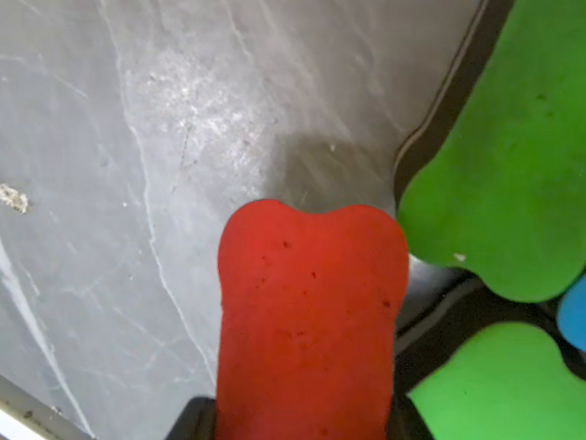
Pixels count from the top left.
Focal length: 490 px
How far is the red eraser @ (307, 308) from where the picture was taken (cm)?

Approx. 9.6 centimetres

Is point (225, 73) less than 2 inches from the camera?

No

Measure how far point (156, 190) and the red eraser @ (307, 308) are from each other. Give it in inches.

Approx. 2.2 inches

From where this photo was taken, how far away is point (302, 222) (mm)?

Approx. 101 millimetres

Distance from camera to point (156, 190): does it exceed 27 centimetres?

No

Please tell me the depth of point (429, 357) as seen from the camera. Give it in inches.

Approx. 4.9 inches

